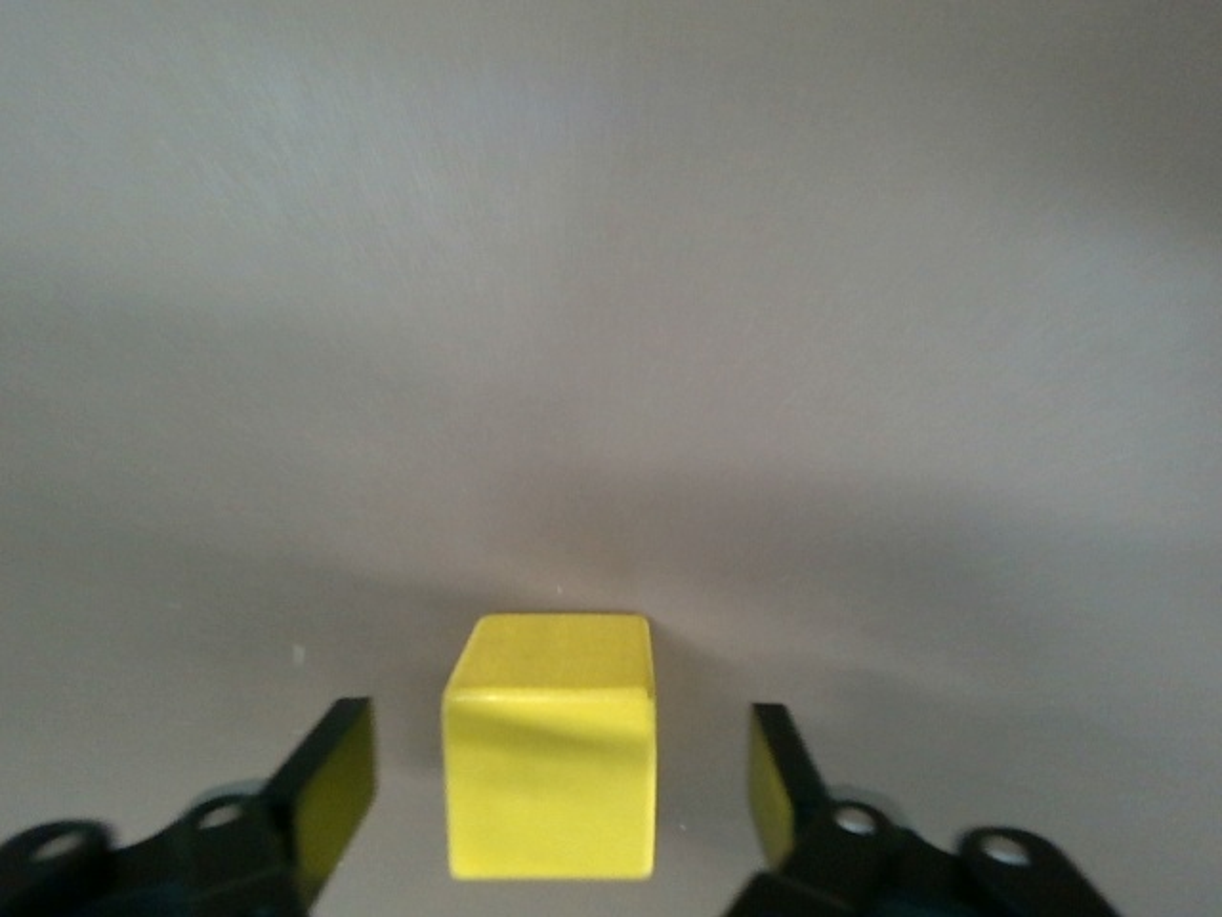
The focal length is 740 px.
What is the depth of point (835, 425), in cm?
20.3
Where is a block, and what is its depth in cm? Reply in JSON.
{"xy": [548, 711], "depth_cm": 16.8}
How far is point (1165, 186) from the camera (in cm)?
19.1
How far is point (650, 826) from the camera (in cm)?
17.2
